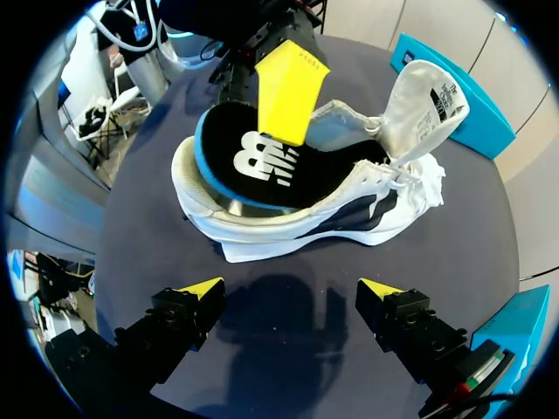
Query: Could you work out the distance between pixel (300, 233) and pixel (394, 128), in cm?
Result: ~10.1 cm
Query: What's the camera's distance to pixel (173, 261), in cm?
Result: ~17.8 cm
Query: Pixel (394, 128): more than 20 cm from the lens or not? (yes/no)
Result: no
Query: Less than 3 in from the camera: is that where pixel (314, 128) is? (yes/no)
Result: no
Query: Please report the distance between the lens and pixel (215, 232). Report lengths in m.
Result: ~0.118 m
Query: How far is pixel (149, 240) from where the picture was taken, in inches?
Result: ~7.2 in
